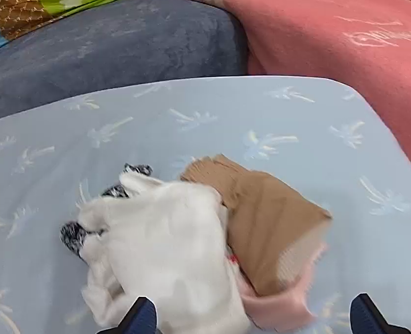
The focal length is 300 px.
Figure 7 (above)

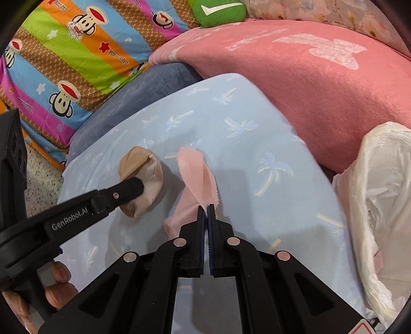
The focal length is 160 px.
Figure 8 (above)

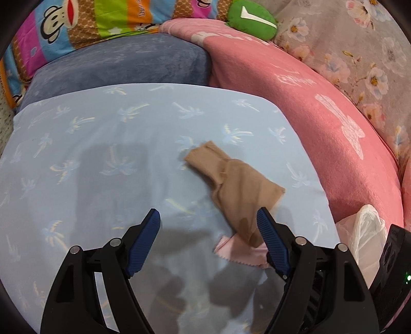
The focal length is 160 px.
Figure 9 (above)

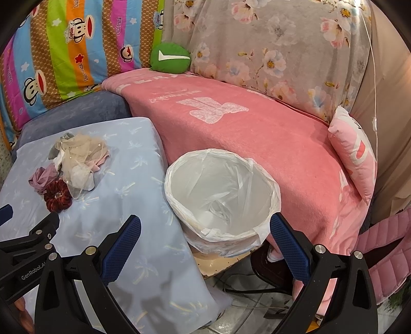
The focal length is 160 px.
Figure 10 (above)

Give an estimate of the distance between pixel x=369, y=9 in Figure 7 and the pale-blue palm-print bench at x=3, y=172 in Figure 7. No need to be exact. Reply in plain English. The 3D distance between pixel x=369, y=9 in Figure 7 and the pale-blue palm-print bench at x=3, y=172 in Figure 7 comes to 707mm.
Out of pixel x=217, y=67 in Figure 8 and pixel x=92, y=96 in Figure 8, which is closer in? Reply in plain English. Comparing pixel x=217, y=67 in Figure 8 with pixel x=92, y=96 in Figure 8, the nearer to the camera is pixel x=217, y=67 in Figure 8.
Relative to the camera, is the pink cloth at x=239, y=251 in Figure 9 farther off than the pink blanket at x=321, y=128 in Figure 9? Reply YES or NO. NO
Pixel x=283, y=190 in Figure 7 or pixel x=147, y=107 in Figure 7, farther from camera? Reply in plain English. Of pixel x=283, y=190 in Figure 7 and pixel x=147, y=107 in Figure 7, the more remote from the camera is pixel x=147, y=107 in Figure 7.
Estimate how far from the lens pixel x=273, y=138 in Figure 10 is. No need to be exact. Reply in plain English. As far as I can tell, pixel x=273, y=138 in Figure 10 is 490mm from the camera.
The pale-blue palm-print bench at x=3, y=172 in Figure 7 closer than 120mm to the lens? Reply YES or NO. NO
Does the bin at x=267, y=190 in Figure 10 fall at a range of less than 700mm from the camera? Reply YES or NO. YES
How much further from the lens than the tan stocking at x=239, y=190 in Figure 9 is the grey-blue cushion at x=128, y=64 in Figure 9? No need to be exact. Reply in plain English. The grey-blue cushion at x=128, y=64 in Figure 9 is farther from the camera than the tan stocking at x=239, y=190 in Figure 9 by 191mm.
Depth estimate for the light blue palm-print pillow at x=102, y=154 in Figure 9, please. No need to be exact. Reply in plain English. As far as I can tell, the light blue palm-print pillow at x=102, y=154 in Figure 9 is 164mm from the camera.
